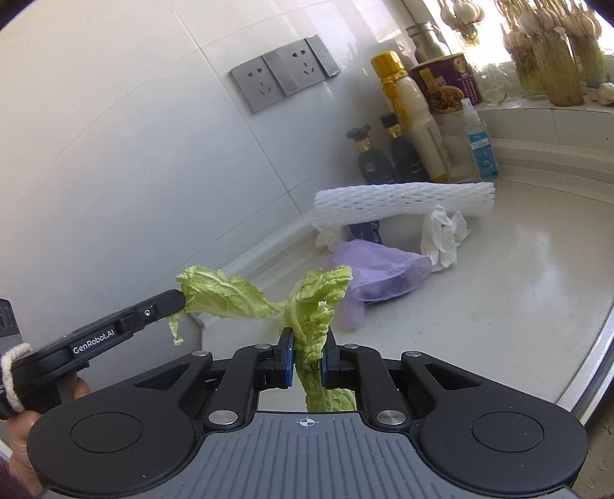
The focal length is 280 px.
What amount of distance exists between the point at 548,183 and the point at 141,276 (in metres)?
0.647

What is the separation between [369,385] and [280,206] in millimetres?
424

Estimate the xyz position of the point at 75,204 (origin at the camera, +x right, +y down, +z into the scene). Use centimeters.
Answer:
(-38.0, -10.1, 35.0)

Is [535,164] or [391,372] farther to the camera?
[535,164]

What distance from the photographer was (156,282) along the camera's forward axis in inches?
17.28

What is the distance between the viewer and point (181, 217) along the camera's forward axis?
0.422 meters

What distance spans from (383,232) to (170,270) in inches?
13.65

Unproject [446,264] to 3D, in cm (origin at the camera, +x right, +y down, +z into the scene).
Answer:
(15.1, -0.2, 29.0)

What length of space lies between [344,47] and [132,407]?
1.826 ft

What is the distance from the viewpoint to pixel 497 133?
0.346 metres

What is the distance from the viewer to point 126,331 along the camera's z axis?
156 mm

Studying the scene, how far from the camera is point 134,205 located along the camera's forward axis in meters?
0.389

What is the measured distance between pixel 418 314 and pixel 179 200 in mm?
374

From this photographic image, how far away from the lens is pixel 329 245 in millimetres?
456

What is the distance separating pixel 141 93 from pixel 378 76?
1.261 feet

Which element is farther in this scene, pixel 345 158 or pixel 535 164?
pixel 345 158

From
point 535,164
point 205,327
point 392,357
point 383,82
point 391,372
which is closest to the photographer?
point 391,372

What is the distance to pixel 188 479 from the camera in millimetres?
37

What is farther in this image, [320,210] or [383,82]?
[383,82]

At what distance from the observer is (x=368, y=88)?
44.2 centimetres

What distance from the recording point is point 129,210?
15.29 inches

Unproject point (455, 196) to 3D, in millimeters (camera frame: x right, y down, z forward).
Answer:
(162, -77, 282)

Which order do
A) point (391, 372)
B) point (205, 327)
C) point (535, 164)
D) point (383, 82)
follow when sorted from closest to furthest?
point (391, 372)
point (535, 164)
point (383, 82)
point (205, 327)
